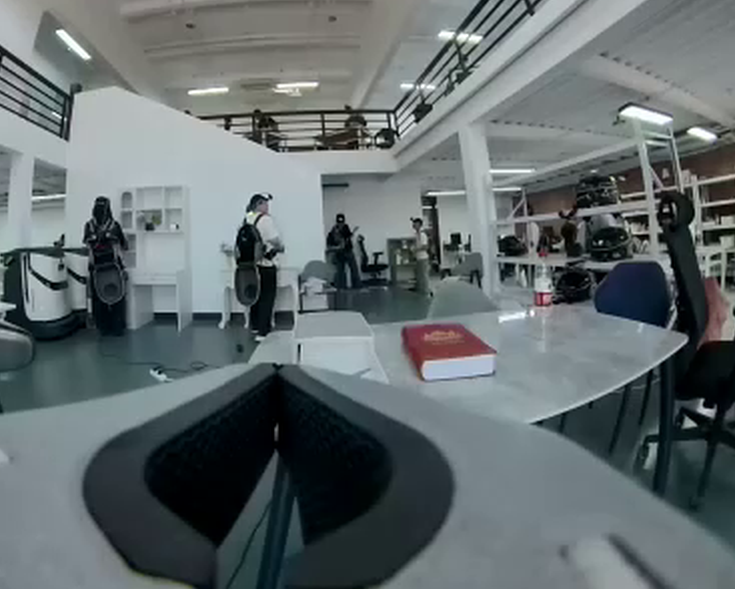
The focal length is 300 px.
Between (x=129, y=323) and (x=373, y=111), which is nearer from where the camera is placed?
(x=129, y=323)

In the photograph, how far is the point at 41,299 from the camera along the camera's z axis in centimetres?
214.7

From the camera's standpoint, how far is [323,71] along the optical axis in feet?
21.845

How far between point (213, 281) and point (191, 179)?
1.443 m

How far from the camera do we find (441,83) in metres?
4.131

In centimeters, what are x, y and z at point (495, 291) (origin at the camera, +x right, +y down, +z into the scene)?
(154.4, 0.1, 376.2)

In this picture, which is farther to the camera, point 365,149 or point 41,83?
point 365,149

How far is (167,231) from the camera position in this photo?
331.3 centimetres

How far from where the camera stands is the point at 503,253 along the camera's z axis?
144.01 inches

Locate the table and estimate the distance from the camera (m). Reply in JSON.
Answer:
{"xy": [549, 363], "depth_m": 0.737}

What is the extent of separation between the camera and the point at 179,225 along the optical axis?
3.365 m

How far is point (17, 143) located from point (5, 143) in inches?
7.93

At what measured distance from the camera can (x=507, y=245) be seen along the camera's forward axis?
3609 mm

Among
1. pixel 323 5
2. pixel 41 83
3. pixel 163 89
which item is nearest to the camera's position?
pixel 41 83

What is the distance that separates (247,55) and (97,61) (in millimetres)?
3567

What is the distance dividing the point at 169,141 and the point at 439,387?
4348mm

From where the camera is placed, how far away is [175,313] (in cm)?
365.8

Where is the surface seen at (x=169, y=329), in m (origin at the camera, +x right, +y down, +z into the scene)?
(-2.356, 0.538, 3.245)

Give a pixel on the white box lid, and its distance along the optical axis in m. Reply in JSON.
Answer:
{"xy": [335, 359], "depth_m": 0.764}
